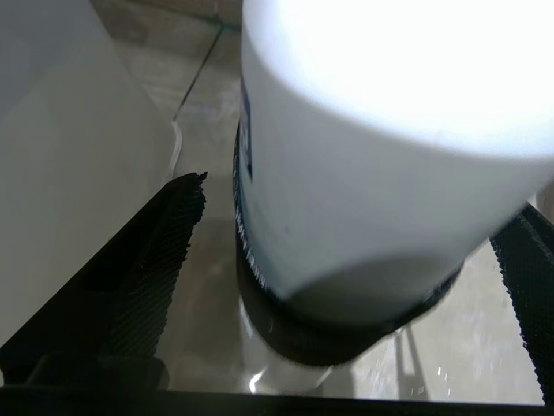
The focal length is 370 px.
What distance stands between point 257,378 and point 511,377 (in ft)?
0.498

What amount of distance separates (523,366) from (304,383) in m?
0.137

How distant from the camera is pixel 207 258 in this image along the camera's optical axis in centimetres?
23.4

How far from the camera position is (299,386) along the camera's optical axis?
20.6cm

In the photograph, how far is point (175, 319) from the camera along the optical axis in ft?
0.711

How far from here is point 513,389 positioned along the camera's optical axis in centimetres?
20.7

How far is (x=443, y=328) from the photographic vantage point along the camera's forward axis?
0.222 m

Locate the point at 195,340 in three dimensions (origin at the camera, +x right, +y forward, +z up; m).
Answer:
(-0.045, 0.211, -0.074)

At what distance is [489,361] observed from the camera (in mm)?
214

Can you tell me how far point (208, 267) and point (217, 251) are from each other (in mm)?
13

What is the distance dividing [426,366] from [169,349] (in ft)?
0.485

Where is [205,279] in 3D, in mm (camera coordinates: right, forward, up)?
(-42, 227, -43)

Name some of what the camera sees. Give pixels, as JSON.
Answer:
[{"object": "white bottle", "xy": [375, 174]}]

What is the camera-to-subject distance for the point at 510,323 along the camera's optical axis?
22.6cm

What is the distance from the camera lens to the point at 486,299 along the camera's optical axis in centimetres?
23.2
